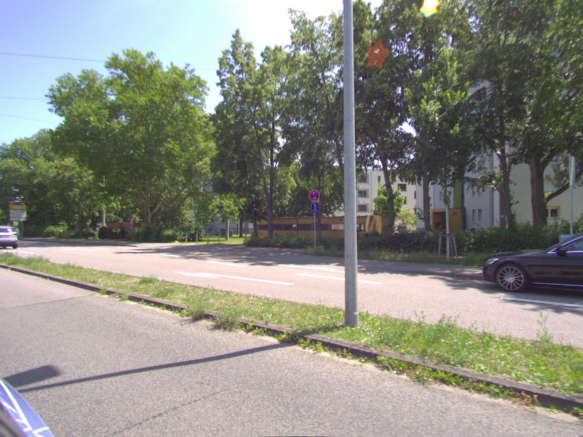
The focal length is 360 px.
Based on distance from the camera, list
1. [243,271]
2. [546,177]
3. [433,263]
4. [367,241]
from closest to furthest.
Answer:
[243,271]
[433,263]
[367,241]
[546,177]

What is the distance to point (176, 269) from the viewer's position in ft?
44.4

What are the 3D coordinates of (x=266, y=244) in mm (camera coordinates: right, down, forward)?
(-1767, 1801, 26402)

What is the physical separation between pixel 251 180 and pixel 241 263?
14.4m

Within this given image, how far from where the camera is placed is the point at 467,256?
1412 centimetres

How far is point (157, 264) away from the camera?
15638mm

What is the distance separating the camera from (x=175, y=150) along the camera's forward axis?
3494 cm

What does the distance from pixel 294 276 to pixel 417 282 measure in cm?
356

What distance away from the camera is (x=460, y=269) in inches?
486

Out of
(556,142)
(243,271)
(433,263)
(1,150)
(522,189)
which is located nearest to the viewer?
(243,271)

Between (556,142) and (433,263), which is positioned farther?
(556,142)

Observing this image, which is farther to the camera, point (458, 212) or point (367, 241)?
point (458, 212)

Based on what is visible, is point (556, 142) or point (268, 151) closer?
point (556, 142)

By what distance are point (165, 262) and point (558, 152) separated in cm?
2009

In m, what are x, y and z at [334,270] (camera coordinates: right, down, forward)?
(1.61, 1.87, 13.52)

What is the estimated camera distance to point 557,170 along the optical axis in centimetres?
2830

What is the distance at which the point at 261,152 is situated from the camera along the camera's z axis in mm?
25979

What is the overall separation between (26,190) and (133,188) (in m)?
22.5

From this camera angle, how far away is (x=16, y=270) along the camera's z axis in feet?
40.9

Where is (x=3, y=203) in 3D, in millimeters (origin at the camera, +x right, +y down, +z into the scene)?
(-49289, -2548, 63508)

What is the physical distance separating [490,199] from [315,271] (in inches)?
1304

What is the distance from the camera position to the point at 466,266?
44.7ft

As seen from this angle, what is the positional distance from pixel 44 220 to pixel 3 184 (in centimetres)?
782
